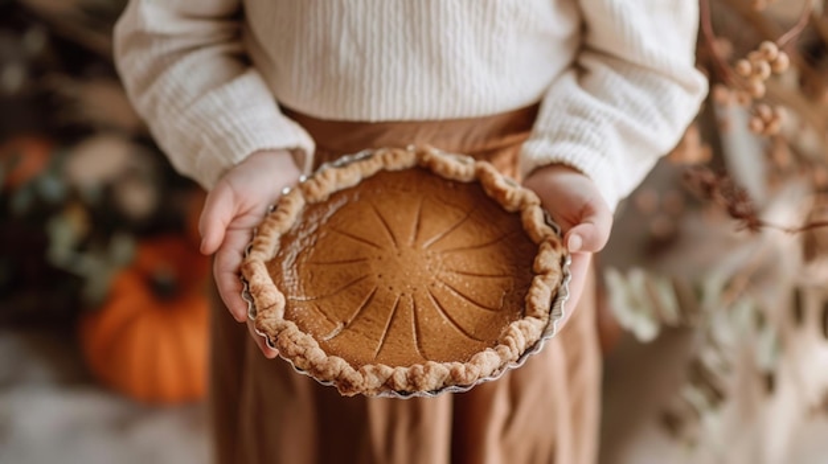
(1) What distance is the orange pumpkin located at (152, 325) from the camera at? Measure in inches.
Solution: The depth is 54.6 in.
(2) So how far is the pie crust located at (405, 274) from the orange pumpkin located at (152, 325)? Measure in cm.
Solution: They're about 60.7 cm apart.
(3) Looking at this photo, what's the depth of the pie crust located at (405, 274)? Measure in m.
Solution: Looks like 0.848 m.
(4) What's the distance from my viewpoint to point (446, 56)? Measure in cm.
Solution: That's 86.4 cm.
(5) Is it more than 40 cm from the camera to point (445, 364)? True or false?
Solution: true
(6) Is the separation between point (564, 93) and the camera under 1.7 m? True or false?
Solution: true
